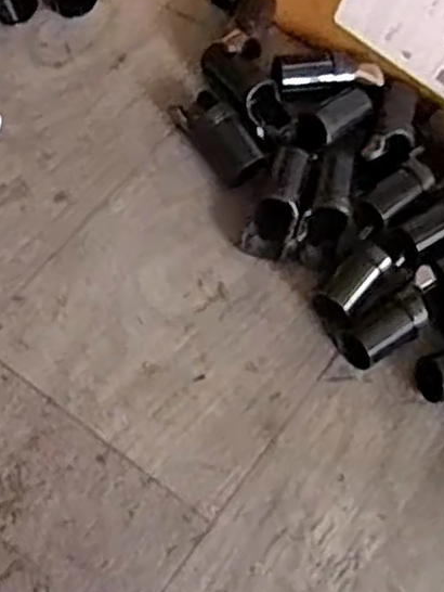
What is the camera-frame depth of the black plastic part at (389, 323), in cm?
33.3
